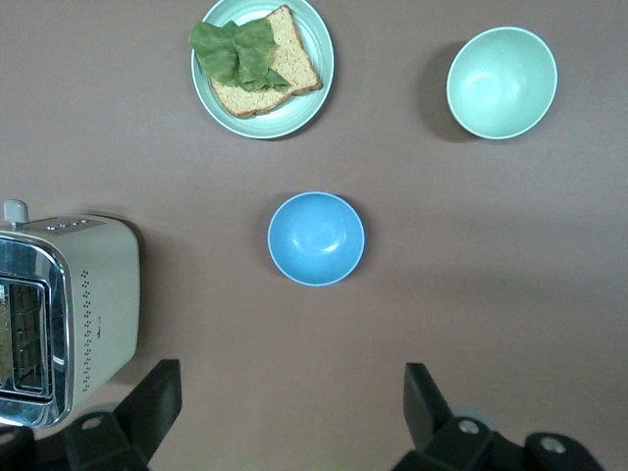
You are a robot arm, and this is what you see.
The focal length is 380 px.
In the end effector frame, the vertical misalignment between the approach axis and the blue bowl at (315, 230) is 4.1 cm up.
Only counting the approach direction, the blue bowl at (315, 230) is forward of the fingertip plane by 41.6 cm.
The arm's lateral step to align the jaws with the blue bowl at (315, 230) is 0.7 cm to the right.
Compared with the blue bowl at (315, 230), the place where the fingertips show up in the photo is lower.
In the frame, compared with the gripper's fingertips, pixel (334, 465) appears lower.
